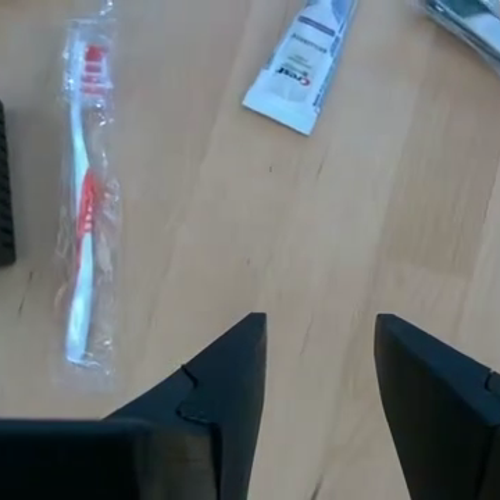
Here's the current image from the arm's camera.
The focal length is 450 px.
Compared with the wrapped red-and-white toothbrush seen at (86, 209), the jaws are further to the right in the image.
from the camera's view, the wrapped red-and-white toothbrush seen at (86, 209) is, relative to the white tube seen at (302, 63), on the left.
The wrapped red-and-white toothbrush seen at (86, 209) is the target; the vertical direction the white tube seen at (302, 63) needs to travel in the image is down.
